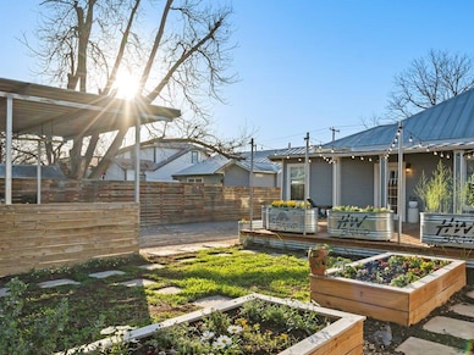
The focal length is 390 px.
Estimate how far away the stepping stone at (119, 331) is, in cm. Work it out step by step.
Opposite edges: (100, 331), (135, 328)
Real size ~ 25.0 cm
Size in the image = sqrt((135 - 100)**2 + (331 - 328)**2) = 35 px
Distance from the camera = focal length * real size / size in the image = 390 * 25.0 / 35 = 278.6 cm
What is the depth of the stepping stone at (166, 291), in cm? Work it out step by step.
Opposite edges: (154, 290), (182, 290)
Real size ~ 36.8 cm
Size in the image = 182 - 154 = 28 px
Distance from the camera = focal length * real size / size in the image = 390 * 36.8 / 28 = 512.6 cm
